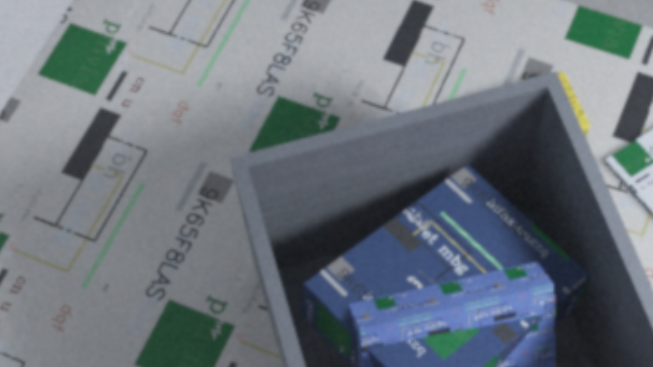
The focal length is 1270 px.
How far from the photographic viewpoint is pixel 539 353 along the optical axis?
1116 mm

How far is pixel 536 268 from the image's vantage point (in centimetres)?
110.7

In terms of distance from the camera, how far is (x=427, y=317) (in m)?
1.069

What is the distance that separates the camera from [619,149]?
4.403 ft

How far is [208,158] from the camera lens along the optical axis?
136.2 centimetres

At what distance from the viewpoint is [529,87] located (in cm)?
112.5

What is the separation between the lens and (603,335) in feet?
3.800

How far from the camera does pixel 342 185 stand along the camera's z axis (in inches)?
46.29

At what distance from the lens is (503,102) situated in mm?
1126
